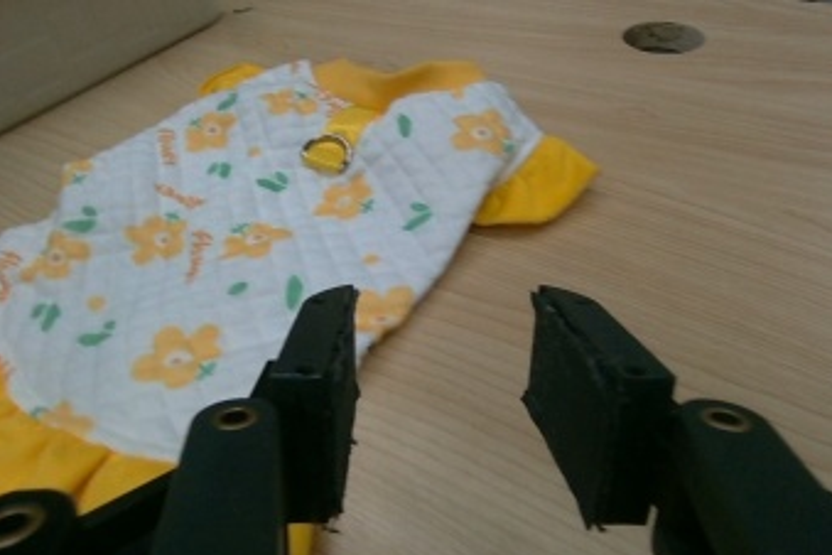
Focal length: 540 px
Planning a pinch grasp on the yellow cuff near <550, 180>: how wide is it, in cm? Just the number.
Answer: 2.6
